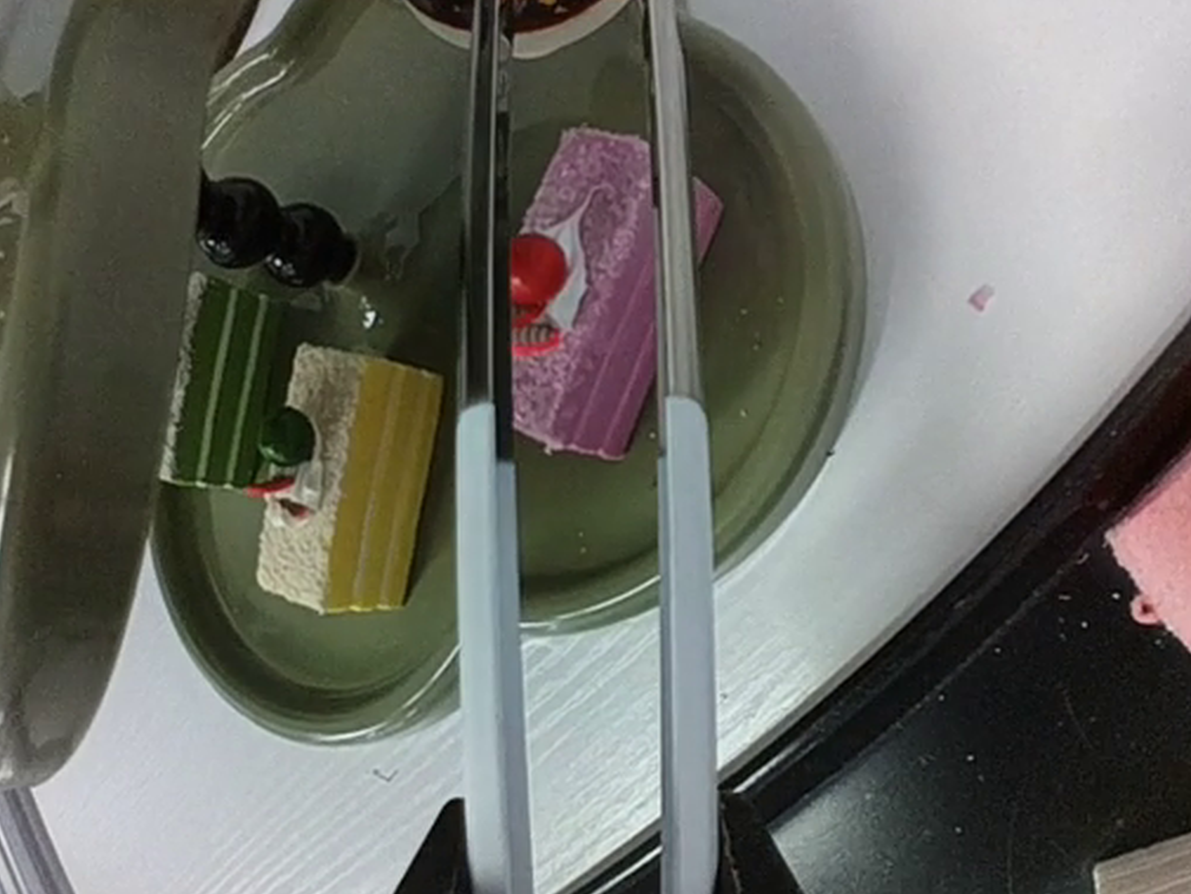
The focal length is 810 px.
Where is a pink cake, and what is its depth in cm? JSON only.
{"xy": [581, 392], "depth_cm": 16.6}
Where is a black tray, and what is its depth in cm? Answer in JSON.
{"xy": [1022, 718], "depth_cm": 14.5}
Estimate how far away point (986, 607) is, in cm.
13.8
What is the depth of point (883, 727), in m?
0.157
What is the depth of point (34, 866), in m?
0.314
